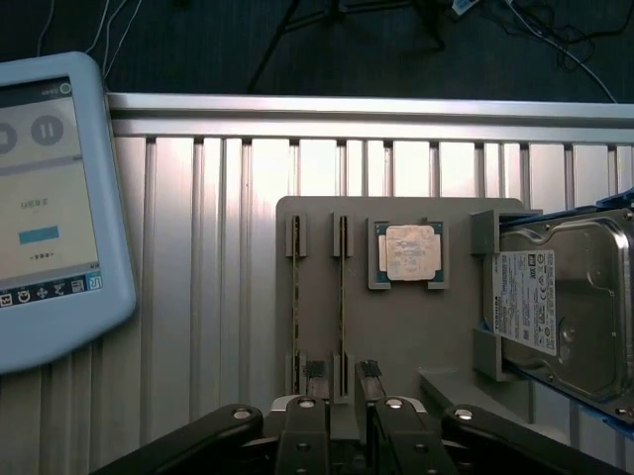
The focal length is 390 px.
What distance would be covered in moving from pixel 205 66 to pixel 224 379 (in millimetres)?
1098

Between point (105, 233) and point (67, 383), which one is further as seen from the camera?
point (67, 383)

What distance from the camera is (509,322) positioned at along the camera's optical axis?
273 millimetres

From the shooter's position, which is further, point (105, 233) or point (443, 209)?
point (443, 209)

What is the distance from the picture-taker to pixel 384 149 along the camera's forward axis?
33.4 cm

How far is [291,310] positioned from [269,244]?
5.6 centimetres

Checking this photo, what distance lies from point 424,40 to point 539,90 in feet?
1.286

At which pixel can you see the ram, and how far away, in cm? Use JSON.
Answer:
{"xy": [344, 296], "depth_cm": 30.4}

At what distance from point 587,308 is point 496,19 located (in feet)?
4.360

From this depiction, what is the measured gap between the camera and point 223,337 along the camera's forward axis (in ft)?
1.036

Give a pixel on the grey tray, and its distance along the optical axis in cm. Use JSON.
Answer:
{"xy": [406, 332], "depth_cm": 31.5}

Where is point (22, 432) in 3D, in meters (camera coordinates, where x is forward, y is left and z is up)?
(0.307, 0.233, -0.152)

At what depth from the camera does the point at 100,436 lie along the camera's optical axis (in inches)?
12.15

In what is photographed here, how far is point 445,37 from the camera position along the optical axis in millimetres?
1202

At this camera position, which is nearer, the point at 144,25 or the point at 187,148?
the point at 187,148

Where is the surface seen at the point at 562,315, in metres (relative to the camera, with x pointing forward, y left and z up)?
(0.218, -0.139, -0.041)

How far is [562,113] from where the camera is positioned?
33.9 cm

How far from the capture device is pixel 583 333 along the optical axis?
0.661 feet

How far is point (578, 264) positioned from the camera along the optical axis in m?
0.206
